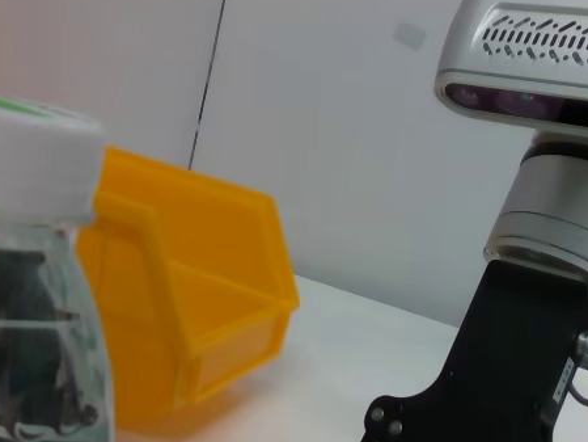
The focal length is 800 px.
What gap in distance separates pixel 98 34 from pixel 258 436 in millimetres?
380

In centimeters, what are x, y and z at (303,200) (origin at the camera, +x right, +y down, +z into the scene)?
(1.0, -2.2, 85.1)

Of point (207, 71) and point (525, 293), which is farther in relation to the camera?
point (207, 71)

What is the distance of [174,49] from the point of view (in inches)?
31.35

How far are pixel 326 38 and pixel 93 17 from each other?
253 mm

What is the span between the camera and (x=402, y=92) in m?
0.809

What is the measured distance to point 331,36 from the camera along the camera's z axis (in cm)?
81.5

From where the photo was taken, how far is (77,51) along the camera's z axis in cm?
64.6

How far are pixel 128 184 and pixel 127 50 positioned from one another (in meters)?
0.237

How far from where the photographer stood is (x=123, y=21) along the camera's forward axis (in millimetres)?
700

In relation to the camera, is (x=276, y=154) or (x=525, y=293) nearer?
(x=525, y=293)

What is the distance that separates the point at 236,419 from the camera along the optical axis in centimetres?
45.8

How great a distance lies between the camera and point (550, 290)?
11.18 inches

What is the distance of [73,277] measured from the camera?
6.35 inches

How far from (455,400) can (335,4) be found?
594mm

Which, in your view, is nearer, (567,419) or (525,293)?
(525,293)

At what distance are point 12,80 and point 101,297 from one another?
0.805 ft

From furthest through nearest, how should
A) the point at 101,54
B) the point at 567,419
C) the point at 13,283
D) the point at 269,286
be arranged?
the point at 101,54 > the point at 567,419 > the point at 269,286 > the point at 13,283

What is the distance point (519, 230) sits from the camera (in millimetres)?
291

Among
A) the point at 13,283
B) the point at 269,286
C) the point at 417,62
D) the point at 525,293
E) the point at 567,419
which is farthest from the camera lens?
the point at 417,62

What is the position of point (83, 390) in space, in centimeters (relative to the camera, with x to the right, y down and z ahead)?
(-4.2, 3.4, 15.9)

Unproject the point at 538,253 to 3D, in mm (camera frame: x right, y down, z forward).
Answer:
(88, 12, 284)

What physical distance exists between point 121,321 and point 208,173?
0.484m
